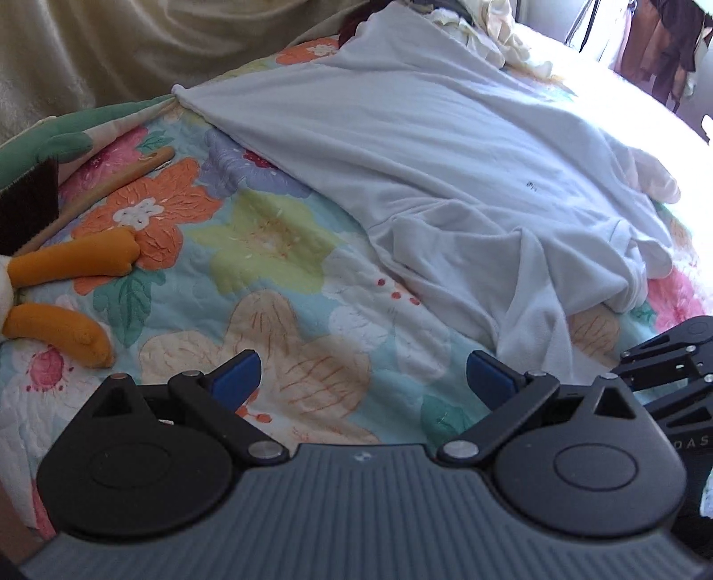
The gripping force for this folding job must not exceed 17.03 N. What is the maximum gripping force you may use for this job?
The maximum gripping force is 17.03 N.
Tell me how far into the scene pixel x=642, y=328 sits, measured from the camera.
~0.233 meters.
As seen in the photo, which lies farther from the camera: the white long-sleeved garment near x=424, y=147 or the flowered quilt near x=250, y=277?
The white long-sleeved garment.
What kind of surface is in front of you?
It is a bed-like surface covered with a colorful floral quilt.
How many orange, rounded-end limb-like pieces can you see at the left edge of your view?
There are two orange limb-like pieces at the left edge.
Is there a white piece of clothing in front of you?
Yes, a white garment is lying in front of you.
